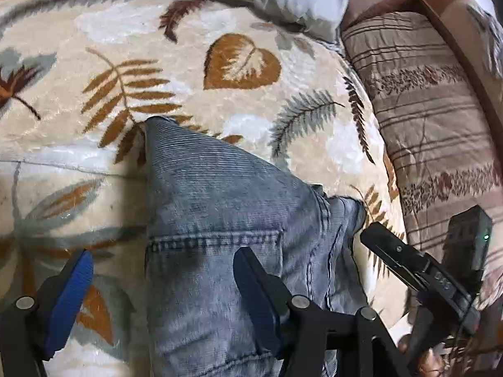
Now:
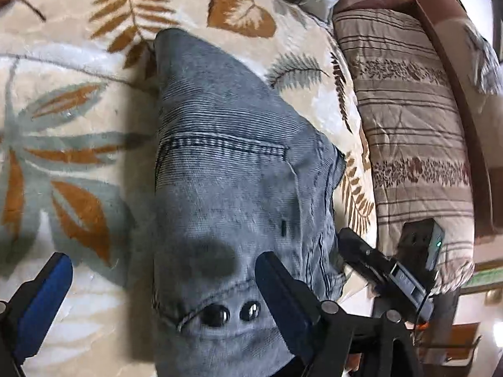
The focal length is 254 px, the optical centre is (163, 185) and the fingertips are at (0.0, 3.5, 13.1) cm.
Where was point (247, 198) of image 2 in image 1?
[227, 289]
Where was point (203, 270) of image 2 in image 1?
[180, 357]
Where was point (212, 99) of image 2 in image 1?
[190, 199]
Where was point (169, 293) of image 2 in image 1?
[157, 373]
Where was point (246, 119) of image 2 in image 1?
[231, 212]
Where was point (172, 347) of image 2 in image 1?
out of view
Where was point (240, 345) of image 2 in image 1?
out of view
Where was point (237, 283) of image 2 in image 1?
[215, 366]
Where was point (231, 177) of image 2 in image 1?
[213, 272]
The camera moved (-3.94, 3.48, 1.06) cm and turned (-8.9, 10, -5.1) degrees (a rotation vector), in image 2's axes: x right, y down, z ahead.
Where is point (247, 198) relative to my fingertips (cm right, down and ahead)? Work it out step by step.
In image 1: (227, 289)
Lens distortion: noticeable, but triangulation still works here
Without the rotation = (227, 289) rotated by (8.9, -10, 5.1) degrees = (172, 246)
Disparity in x = 172 - 247 = -75 px
Pixels from centre = 172 - 163 = 9 px
Depth = (focal length * move right - pixels from centre * move ahead) / disparity = (254 * (-3.94) - 9 * 1.06) / (-75) = (-1000.76 - 9.54) / (-75) = -1010.3 / (-75) = 13.5 cm
Right of the camera: about 4.7 cm
Down from the camera: about 0.7 cm
From the fingertips = (right, down, depth) - fingertips = (4.7, 0.7, 13.5) - (0.0, 3.5, 13.1) = (4.7, -2.8, 0.4) cm
Between the fingers? no
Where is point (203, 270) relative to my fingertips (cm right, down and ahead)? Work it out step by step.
In image 1: (180, 357)
Lens distortion: noticeable, but triangulation still works here
Without the rotation = (180, 357) rotated by (8.9, -10, 5.1) degrees = (123, 305)
Disparity in x = 123 - 203 = -80 px
Pixels from centre = 123 - 163 = -40 px
Depth = (focal length * move right - pixels from centre * move ahead) / disparity = (254 * (-3.94) - (-40) * 1.06) / (-80) = (-1000.76 - (-42.4)) / (-80) = -958.36 / (-80) = 12.0 cm
Right of the camera: about 2.0 cm
Down from the camera: about 4.2 cm
From the fingertips = (right, down, depth) - fingertips = (2.0, 4.2, 12.0) - (0.0, 3.5, 13.1) = (2.0, 0.7, -1.1) cm
Between the fingers? maybe
